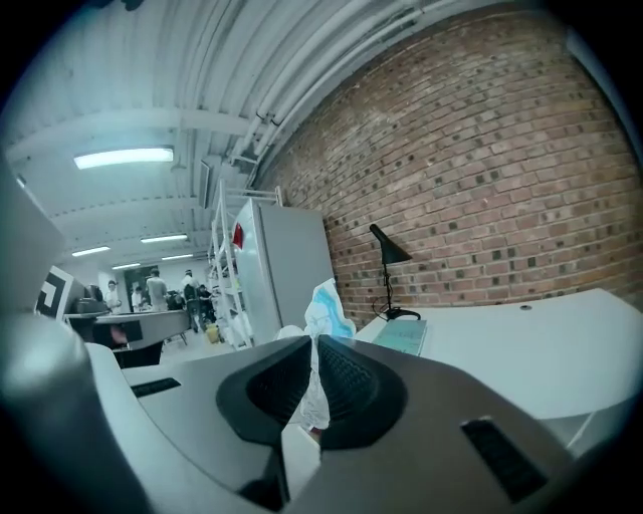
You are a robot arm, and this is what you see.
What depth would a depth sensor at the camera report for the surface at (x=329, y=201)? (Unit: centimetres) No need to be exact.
Judging by eye, the surface at (x=329, y=201) is 114 centimeters from the camera.
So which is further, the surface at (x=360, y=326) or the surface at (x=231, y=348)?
Of the surface at (x=360, y=326) and the surface at (x=231, y=348), the more remote from the camera is the surface at (x=231, y=348).
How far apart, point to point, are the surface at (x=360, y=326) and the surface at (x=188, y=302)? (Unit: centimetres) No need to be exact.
The 3D distance between the surface at (x=360, y=326) and the surface at (x=188, y=302) comes to 353 centimeters.
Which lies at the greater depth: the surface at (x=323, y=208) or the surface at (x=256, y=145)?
Of the surface at (x=323, y=208) and the surface at (x=256, y=145), the one sitting further away is the surface at (x=256, y=145).
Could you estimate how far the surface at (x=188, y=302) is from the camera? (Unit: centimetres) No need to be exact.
The camera is separated from the surface at (x=188, y=302) by 262 centimeters.
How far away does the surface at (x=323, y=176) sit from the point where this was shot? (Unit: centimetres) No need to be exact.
Judging by eye, the surface at (x=323, y=176) is 114 centimeters from the camera.
